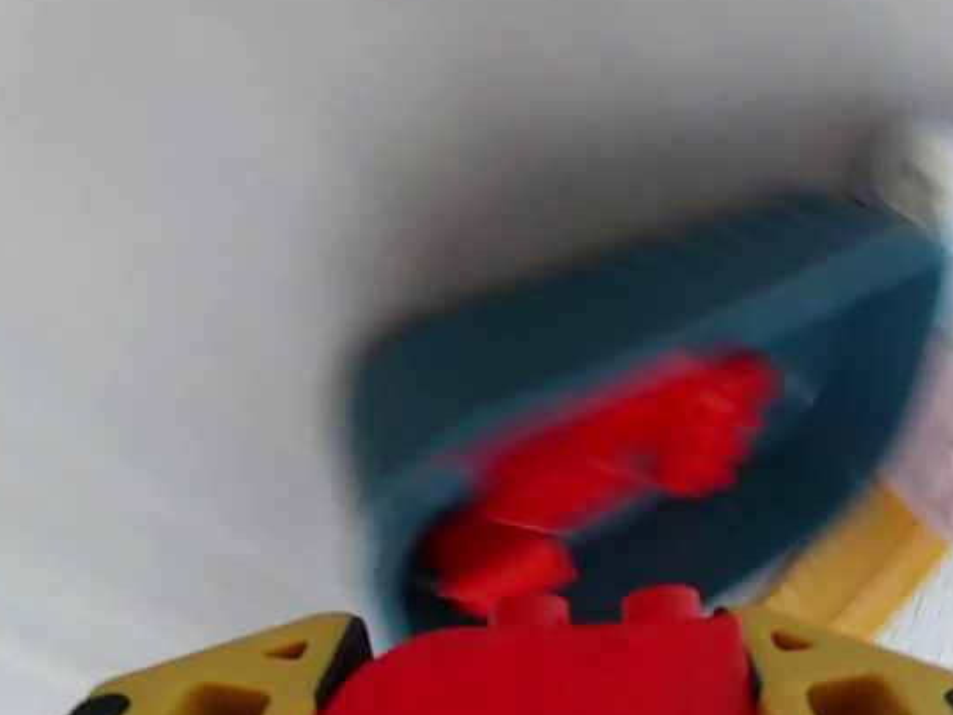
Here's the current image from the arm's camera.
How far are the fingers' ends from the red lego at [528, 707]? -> 1.2 inches from the fingertips.
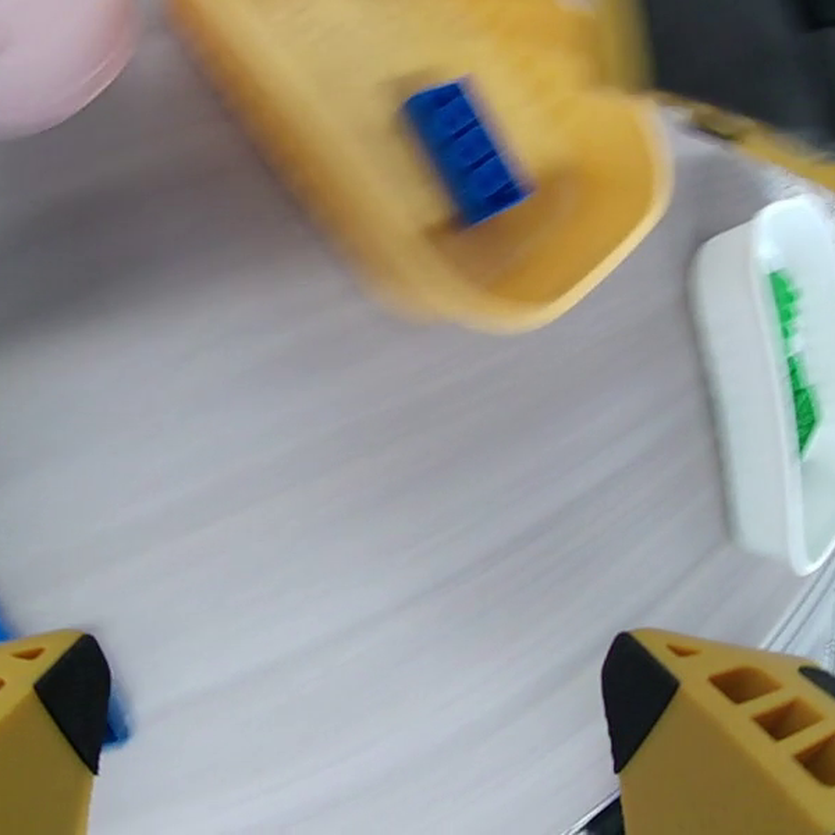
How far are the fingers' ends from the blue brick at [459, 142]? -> 8.6 inches from the fingertips.
